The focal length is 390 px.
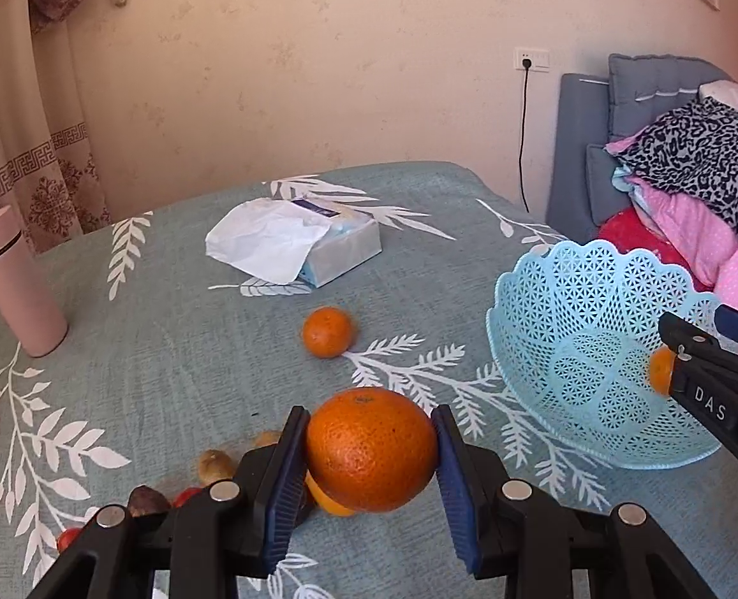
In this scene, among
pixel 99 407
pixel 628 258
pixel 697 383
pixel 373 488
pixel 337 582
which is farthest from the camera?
pixel 628 258

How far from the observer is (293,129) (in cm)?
111.8

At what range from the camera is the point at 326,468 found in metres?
0.096

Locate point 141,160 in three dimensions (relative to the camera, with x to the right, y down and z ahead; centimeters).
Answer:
(-68.0, -42.5, 99.1)

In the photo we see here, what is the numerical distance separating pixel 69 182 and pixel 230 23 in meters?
0.648

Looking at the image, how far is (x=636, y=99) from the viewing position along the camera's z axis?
1139 millimetres

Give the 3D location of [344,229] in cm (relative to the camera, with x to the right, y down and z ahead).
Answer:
(-2.4, -6.8, 37.9)

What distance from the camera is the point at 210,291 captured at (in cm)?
38.6

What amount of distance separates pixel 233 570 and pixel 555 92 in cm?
172.9

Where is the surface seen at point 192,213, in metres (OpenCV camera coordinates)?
(-0.239, -0.119, 0.488)

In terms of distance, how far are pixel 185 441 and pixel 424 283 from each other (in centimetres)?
25.6

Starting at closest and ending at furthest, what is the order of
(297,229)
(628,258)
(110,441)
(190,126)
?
(110,441) < (628,258) < (297,229) < (190,126)

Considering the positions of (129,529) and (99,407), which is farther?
(99,407)

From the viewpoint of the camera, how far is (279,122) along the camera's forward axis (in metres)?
1.091

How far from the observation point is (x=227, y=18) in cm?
85.5

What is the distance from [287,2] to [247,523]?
1.239 m

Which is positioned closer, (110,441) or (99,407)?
(110,441)

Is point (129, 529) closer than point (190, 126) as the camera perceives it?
Yes

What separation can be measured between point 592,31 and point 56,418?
6.497 feet

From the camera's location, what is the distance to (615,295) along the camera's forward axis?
0.984ft

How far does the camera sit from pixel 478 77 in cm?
120.1

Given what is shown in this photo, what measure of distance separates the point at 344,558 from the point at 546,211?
174.6 centimetres

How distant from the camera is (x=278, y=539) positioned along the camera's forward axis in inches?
2.63
